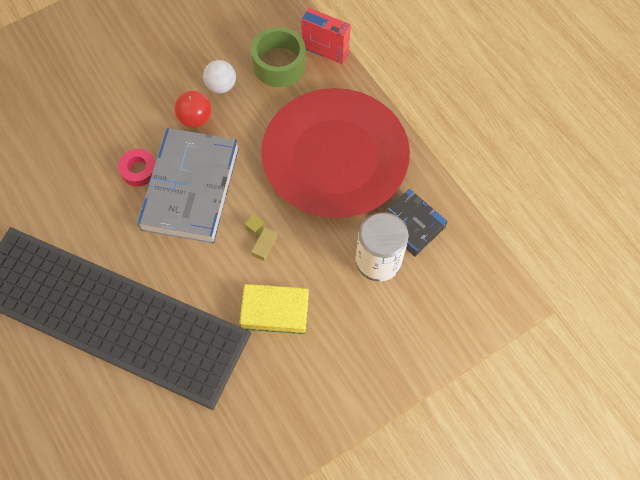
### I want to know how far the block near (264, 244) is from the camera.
Estimated at 4.1 ft.

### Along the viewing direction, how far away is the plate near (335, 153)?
It's 4.4 ft away.

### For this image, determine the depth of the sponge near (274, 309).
Roughly 3.9 ft from the viewpoint.

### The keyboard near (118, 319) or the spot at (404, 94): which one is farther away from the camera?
The spot at (404, 94) sits farther back.

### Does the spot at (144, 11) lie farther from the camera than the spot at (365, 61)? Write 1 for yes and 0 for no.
0

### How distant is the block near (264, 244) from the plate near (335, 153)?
That's roughly 0.7 ft.

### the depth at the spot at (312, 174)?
4.3 ft.

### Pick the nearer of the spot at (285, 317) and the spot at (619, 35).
It looks like the spot at (285, 317) is nearer.

